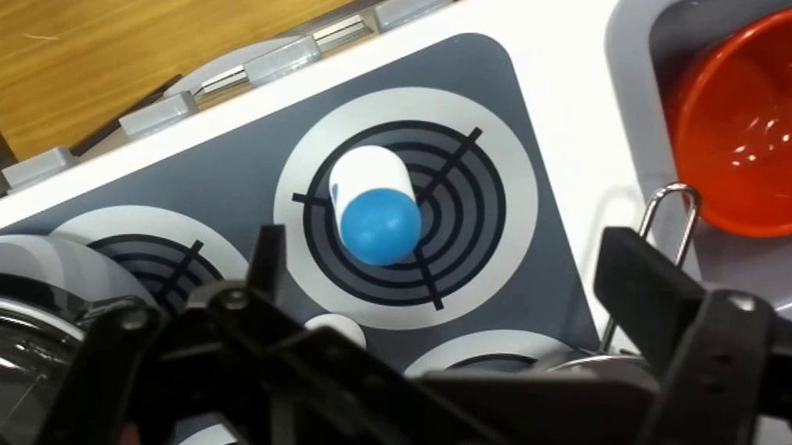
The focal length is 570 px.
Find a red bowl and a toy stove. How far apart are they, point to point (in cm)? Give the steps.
Red bowl: at (752, 99), depth: about 29.9 cm
Toy stove: at (478, 305), depth: about 27.3 cm
Gap in the image plane: about 18.1 cm
Depth gap = 29.9 - 27.3 = 2.6 cm
Distance = sqrt(gap in the image plane^2 + depth gap^2) = sqrt(18.1^2 + 2.6^2) = 18.3 cm
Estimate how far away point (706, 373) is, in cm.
8.8
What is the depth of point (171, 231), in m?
0.259
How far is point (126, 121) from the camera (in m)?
0.296
